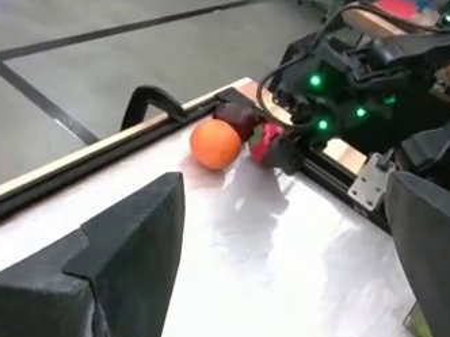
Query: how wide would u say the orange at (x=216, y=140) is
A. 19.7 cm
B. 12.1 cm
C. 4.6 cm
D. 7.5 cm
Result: D
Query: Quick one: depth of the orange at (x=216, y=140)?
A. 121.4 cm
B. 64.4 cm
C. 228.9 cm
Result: B
